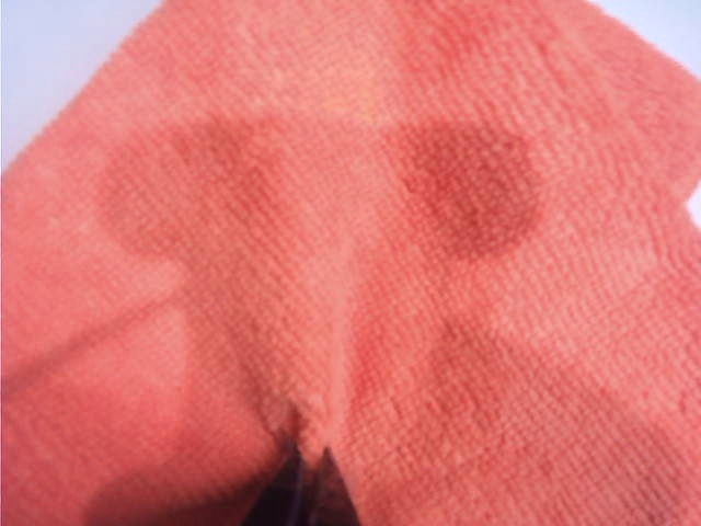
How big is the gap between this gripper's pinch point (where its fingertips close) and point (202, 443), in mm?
25

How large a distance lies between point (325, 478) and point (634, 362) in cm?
7.2

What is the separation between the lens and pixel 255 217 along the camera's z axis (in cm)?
10.3

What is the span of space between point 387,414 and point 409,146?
0.059m

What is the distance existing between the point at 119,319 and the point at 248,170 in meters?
0.042

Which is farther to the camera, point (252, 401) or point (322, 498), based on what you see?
point (252, 401)

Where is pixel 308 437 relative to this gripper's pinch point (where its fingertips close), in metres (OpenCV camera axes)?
(-0.001, -0.003, 0.002)

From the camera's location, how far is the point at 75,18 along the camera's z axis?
0.115m

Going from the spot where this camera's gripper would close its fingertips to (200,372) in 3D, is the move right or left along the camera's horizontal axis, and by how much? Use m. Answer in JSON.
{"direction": "left", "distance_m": 0.024}

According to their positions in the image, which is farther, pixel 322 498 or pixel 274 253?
pixel 274 253

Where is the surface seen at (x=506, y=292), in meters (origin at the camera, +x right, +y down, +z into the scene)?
(0.033, 0.007, 0.109)

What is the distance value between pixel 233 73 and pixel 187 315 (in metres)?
0.052

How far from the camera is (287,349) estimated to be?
0.101m

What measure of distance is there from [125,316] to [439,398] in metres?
0.069

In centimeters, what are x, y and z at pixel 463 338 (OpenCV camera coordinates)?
(2.3, 1.7, 10.9)

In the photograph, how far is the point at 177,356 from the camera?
10.6cm

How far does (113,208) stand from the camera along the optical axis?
0.106 meters

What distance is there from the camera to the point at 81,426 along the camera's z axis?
0.103 metres

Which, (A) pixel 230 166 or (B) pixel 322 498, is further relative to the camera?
(A) pixel 230 166

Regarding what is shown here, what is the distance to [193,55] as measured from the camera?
0.105 metres

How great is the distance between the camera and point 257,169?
0.104m

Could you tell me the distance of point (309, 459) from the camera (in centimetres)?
9.4

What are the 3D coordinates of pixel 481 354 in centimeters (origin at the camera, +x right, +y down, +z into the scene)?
(2.7, 2.0, 10.8)

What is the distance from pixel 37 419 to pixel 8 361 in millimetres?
14
